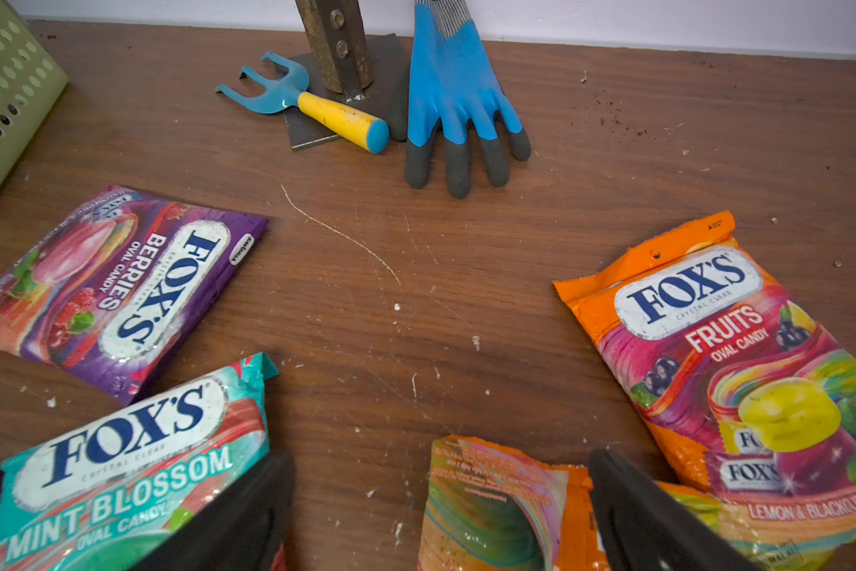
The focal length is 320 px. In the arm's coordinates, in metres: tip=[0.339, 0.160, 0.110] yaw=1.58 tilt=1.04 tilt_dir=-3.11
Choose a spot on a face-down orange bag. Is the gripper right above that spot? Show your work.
Face-down orange bag: at (491, 509)
Going straight down, the gripper lands at: (436, 486)
Offset right in the image ≈ 0.026 m
Offset up in the image ≈ -0.008 m
Image right, in the arm's axes = (cos(yaw), sin(yaw)) = (cos(1.58), sin(1.58)) = (-0.009, 1.000)
Image up, in the arm's axes = (-sin(yaw), cos(yaw)) = (-1.000, -0.009)
Move = offset right * image right + offset up * image up = 0.026 * (-0.009, 1.000) + (-0.008) * (-1.000, -0.009) = (0.008, 0.026) m
Goal = tip + move = (0.339, 0.160) + (0.008, 0.026) = (0.347, 0.186) m
Length of the move = sqrt(0.008^2 + 0.026^2) = 0.027 m
Lined up (within 0.02 m)? 0.027 >= 0.02, so no
